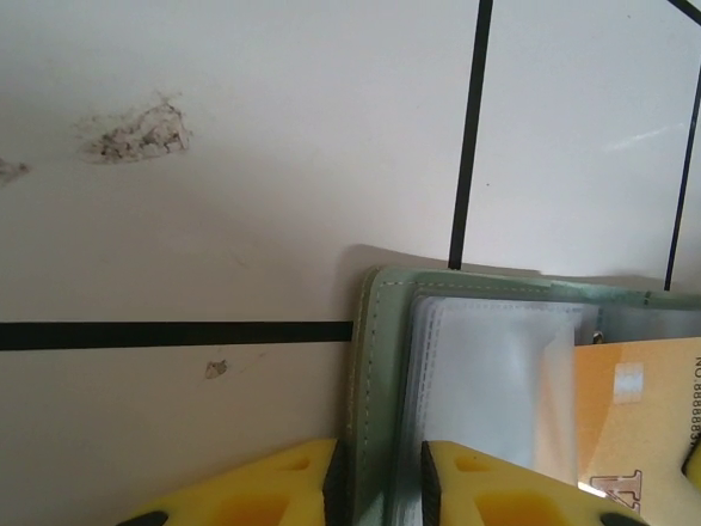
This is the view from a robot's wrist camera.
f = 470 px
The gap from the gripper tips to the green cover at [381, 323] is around 0.03 meters.
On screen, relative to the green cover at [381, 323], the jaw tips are lower.
